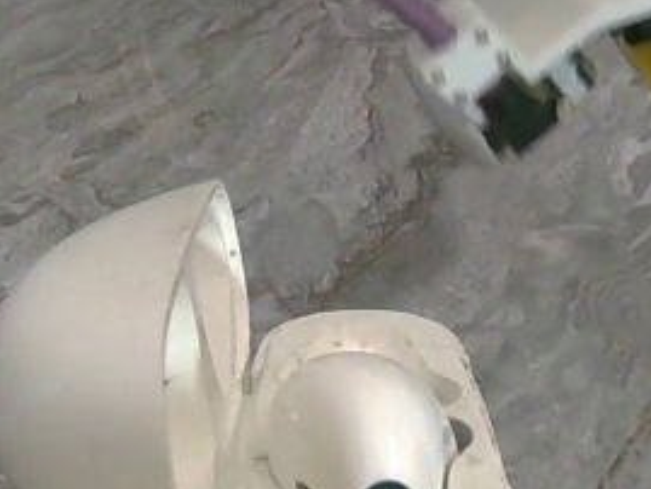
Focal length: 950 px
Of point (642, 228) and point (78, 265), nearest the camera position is point (78, 265).
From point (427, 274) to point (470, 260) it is 0.020 meters.
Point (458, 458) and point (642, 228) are 0.360 meters apart.
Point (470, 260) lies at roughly 0.396 meters from the camera.
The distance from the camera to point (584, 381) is 0.342 meters.
